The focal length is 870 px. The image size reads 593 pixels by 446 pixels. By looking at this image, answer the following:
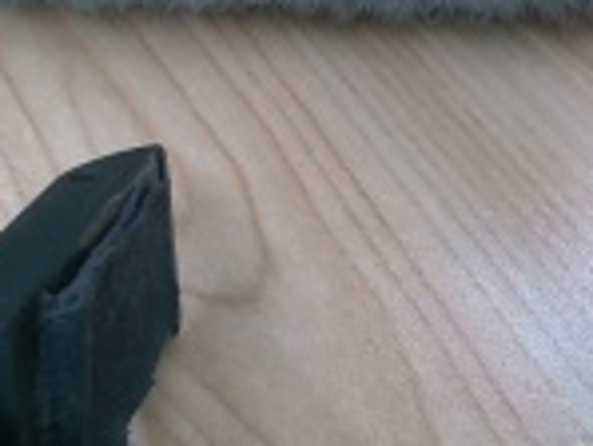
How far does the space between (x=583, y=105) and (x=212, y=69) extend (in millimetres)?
52

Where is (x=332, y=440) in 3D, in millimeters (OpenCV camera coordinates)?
(4, 24, 100)

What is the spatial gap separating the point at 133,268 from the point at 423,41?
0.198ft

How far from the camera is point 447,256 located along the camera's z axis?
108 millimetres

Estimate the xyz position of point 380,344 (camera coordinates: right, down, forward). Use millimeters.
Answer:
(10, 14, 104)

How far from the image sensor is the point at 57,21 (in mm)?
129

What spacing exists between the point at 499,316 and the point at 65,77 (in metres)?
0.068

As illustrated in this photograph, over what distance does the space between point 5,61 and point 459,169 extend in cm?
6.6

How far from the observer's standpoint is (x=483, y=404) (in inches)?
3.93

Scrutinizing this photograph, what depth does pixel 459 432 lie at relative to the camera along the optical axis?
0.325 feet

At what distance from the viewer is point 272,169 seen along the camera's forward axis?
0.378 ft

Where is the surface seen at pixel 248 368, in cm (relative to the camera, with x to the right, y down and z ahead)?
(-0.5, 1.7, 10.5)

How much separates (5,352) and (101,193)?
0.022 metres

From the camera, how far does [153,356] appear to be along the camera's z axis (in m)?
0.086

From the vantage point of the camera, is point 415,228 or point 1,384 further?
point 415,228

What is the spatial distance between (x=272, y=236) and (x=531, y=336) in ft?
0.112

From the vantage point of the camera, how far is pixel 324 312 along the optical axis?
106 mm

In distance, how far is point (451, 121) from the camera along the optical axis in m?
0.116

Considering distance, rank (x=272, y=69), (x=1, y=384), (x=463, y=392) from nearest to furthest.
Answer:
1. (x=1, y=384)
2. (x=463, y=392)
3. (x=272, y=69)

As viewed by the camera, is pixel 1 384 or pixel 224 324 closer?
pixel 1 384

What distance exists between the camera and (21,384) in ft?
0.211

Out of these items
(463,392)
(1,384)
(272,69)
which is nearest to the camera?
(1,384)

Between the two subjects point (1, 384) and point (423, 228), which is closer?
point (1, 384)
